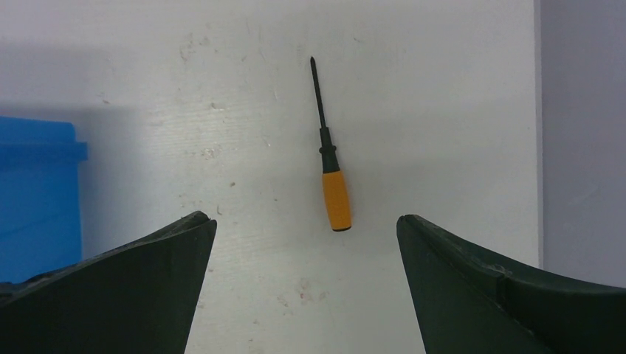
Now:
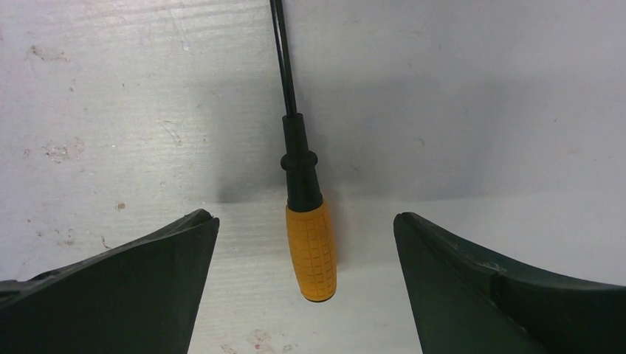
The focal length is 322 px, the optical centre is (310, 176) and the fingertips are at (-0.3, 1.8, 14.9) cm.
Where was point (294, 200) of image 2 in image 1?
[325, 167]
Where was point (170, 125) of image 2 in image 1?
[265, 137]
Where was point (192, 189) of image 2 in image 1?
[272, 173]
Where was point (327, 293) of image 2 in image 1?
[346, 223]
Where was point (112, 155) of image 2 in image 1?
[234, 154]
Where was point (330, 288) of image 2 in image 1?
[348, 220]
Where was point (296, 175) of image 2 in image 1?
[326, 155]
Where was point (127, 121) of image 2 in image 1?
[245, 135]
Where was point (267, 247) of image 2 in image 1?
[311, 208]
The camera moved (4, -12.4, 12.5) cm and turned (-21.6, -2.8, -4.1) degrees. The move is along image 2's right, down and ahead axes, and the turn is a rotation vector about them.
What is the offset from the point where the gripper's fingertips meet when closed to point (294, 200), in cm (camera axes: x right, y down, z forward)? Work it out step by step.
Match in image 1: (325, 167)
Lens distortion: small
With the camera's turn undone = (325, 167) rotated by (21.6, 2.8, 4.1) degrees = (348, 40)
Parallax in y = 40 − 200 = -160 px
Pixels from centre = 40 − 176 = -136 px
Depth = (focal length × move down − pixels from centre × move ahead) ÷ parallax = (322 × (-12.4) − (-136) × 12.5) ÷ (-160) = (-3992.8 − (-1700)) ÷ (-160) = -2292.8 ÷ (-160) = 14.3 cm
Right of the camera = (x − centre x) × depth ÷ focal length = (294 − 310) × 14.3 ÷ 322 = -0.7 cm
Down from the camera = (y − centre y) × depth ÷ focal length = (200 − 176) × 14.3 ÷ 322 = 1.1 cm
Offset = (right, down, depth) − fingertips = (-0.7, 1.1, 14.3) − (-0.3, 1.8, 14.9) = (-0.4, -0.7, -0.6) cm
Between the fingers? yes
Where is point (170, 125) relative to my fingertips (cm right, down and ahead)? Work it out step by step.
Match in image 1: (265, 137)
Lens distortion: small
With the camera's turn undone = (265, 137) rotated by (21.6, 2.8, 4.1) degrees = (284, -1)
Parallax in y = -1 − 125 = -126 px
Pixels from centre = -1 − 176 = -177 px
Depth = (focal length × move down − pixels from centre × move ahead) ÷ parallax = (322 × (-12.4) − (-177) × 12.5) ÷ (-126) = (-3992.8 − (-2212.5)) ÷ (-126) = -1780.3 ÷ (-126) = 14.1 cm
Right of the camera = (x − centre x) × depth ÷ focal length = (170 − 310) × 14.1 ÷ 322 = -6.1 cm
Down from the camera = (y − centre y) × depth ÷ focal length = (125 − 176) × 14.1 ÷ 322 = -2.2 cm
Offset = (right, down, depth) − fingertips = (-6.1, -2.2, 14.1) − (-0.3, 1.8, 14.9) = (-5.8, -4.0, -0.8) cm
Between the fingers? no
